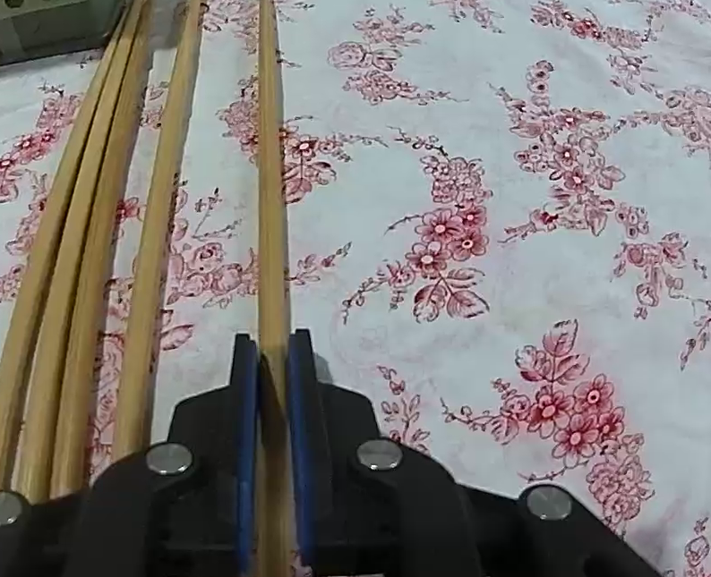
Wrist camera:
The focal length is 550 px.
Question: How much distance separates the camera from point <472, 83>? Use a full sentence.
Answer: The estimated depth of point <472, 83> from the camera is 20 cm.

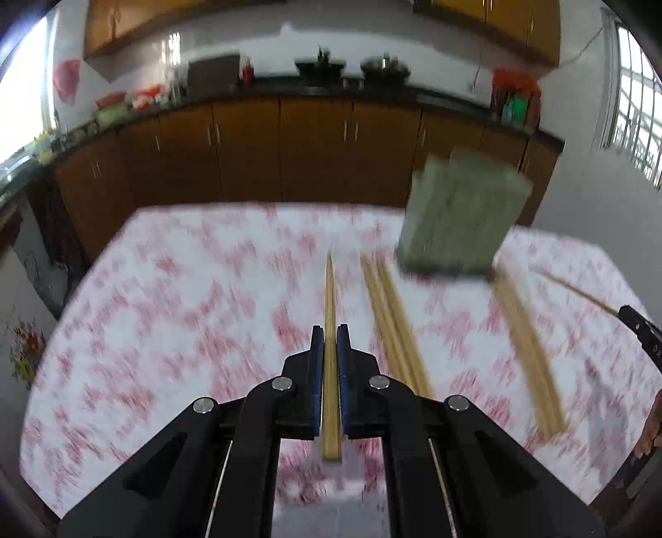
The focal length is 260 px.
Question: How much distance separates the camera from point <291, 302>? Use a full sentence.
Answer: The estimated depth of point <291, 302> from the camera is 26 cm.

